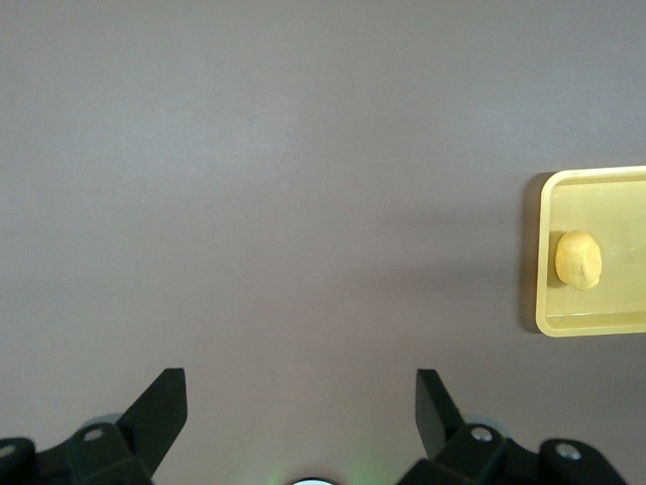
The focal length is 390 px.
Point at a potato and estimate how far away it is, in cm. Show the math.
Position in the image: (578, 259)
Opposite edges: (577, 231), (577, 289)
Size in pixels = 289 − 231 = 58 px
Physical size ≈ 8.8 cm
Depth = focal length × physical size / size in pixels = 390 × 8.8 / 58 = 59.2 cm
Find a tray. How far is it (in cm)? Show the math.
Position in the image: (606, 202)
Opposite edges: (590, 169), (590, 334)
Size in pixels = 334 − 169 = 165 px
Physical size ≈ 26.3 cm
Depth = focal length × physical size / size in pixels = 390 × 26.3 / 165 = 62.2 cm
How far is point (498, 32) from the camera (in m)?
0.560
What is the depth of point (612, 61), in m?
0.564
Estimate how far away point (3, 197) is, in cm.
62.0
